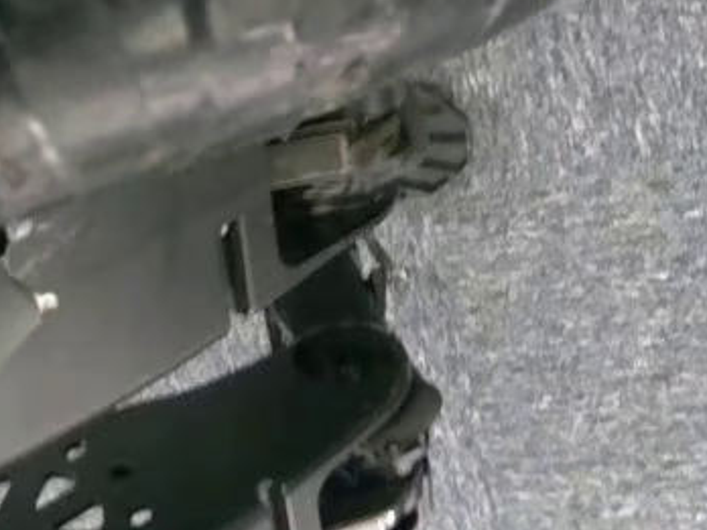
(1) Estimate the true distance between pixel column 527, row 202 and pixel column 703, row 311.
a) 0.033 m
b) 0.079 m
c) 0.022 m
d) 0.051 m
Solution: b) 0.079 m
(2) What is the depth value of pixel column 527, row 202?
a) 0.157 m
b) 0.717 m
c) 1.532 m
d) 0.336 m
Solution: d) 0.336 m
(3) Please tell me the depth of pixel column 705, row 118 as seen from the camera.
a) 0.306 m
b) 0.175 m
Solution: a) 0.306 m
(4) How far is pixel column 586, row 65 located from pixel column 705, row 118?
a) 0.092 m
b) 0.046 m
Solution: b) 0.046 m
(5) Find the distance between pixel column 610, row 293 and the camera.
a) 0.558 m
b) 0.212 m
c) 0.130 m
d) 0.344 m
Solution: d) 0.344 m
